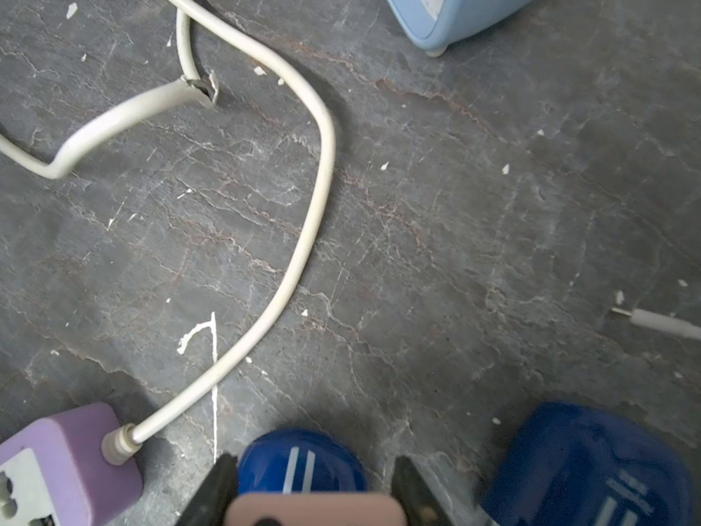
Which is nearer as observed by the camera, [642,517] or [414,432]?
[642,517]

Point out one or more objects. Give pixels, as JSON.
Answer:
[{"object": "pink plug", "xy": [315, 524]}]

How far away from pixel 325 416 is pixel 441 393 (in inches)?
2.09

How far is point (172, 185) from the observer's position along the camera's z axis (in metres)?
0.173

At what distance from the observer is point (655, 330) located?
0.517 ft

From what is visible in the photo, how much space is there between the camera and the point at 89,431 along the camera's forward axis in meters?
0.130

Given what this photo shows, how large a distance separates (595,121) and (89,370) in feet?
0.890

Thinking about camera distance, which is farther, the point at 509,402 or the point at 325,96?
the point at 325,96

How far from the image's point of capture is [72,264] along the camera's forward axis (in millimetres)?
166

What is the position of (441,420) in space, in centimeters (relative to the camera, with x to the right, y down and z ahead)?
(3.9, 6.5, 15.1)

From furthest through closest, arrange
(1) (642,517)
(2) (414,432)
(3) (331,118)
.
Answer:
(3) (331,118), (2) (414,432), (1) (642,517)

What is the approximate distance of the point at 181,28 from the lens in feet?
0.602

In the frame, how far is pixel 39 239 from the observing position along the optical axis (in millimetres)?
169

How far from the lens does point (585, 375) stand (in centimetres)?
15.4

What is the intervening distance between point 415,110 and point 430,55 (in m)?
0.028

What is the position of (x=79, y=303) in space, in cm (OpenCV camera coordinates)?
(-14.1, 1.9, 16.2)

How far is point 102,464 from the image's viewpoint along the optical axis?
0.418 feet

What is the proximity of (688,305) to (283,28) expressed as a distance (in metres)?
0.231
